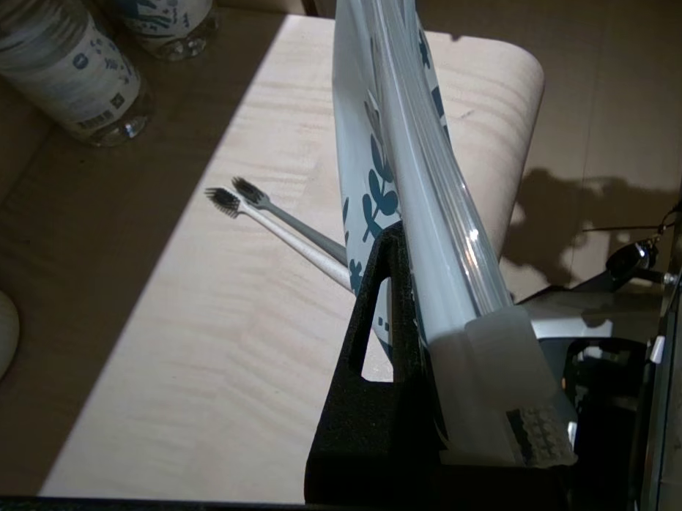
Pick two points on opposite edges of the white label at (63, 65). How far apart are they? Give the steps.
Actual size ≈ 6.4 cm
Edge pixels: (33, 101), (96, 27)
Size in pixels = √((96 − 33)² + (101 − 27)²) = 97 px
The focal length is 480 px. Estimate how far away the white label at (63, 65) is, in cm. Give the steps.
Distance = focal length × actual size ÷ size in pixels = 480 × 6.4 ÷ 97 = 31.7 cm
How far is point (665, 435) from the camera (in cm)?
33.7
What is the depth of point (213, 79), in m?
0.379
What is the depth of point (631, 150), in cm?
115.2
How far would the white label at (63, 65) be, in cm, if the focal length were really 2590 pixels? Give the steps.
Distance = focal length × actual size ÷ size in pixels = 2590 × 6.4 ÷ 97 = 170.9 cm
